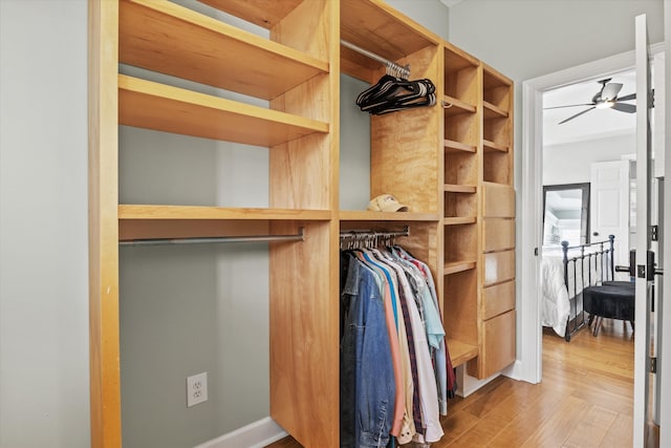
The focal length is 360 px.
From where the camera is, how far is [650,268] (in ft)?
5.08

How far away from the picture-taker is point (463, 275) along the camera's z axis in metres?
2.33

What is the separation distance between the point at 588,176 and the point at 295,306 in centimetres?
660

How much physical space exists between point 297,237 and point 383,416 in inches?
31.9

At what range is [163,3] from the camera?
1043 millimetres

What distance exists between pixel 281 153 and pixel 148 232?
68cm

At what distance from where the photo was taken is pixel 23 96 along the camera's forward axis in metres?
1.18

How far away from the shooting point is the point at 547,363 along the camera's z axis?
113 inches

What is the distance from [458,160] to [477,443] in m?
1.64

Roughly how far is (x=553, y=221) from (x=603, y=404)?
16.9ft

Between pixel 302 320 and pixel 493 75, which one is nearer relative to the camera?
pixel 302 320

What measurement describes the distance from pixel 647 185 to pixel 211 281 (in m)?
1.97

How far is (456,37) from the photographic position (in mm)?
2965

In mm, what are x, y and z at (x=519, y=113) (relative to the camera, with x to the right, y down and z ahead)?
(1337, -800, 2600)

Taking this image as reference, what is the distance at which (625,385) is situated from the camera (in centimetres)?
245

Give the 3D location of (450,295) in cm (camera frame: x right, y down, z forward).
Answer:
(77, 48, 240)

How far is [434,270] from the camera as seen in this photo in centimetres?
192

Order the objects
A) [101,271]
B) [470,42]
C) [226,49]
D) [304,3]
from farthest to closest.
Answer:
[470,42] > [304,3] > [226,49] > [101,271]

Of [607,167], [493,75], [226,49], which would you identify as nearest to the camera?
[226,49]

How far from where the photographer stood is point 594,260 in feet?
14.4

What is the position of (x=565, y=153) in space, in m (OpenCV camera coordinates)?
(4.23, -1.29, 6.57)

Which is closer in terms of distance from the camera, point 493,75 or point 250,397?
point 250,397

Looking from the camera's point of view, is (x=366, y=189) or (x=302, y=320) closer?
(x=302, y=320)
